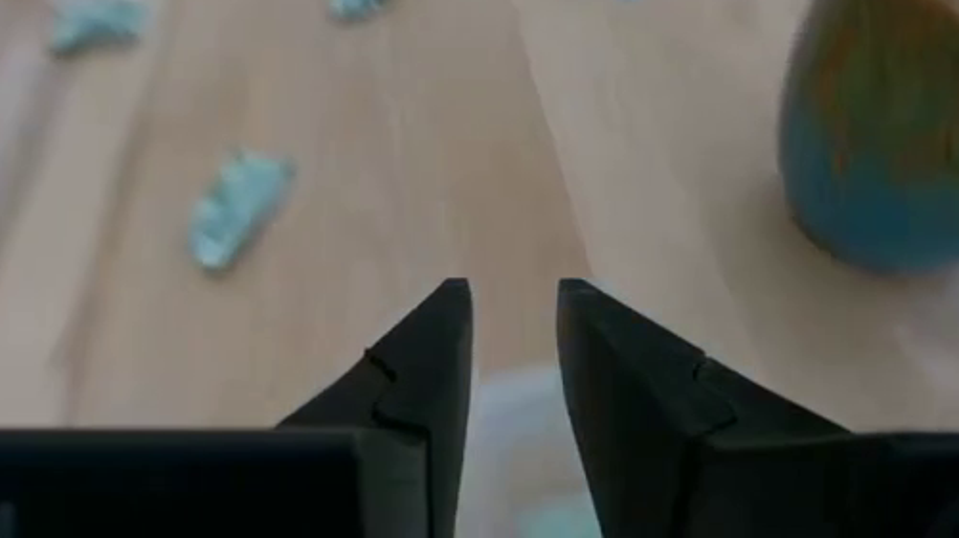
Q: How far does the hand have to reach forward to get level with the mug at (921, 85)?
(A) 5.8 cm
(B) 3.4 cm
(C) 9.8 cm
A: (A) 5.8 cm
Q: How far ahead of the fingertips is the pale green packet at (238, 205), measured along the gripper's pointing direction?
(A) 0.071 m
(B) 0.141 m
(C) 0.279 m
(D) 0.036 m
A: (B) 0.141 m
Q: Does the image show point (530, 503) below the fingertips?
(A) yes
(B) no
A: (A) yes
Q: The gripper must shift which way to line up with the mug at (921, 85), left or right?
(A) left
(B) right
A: (B) right
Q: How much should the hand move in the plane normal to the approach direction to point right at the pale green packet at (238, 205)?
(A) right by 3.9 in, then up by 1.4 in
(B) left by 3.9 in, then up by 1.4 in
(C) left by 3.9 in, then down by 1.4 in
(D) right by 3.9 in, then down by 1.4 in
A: (C) left by 3.9 in, then down by 1.4 in
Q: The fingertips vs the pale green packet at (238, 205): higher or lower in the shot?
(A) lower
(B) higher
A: (A) lower
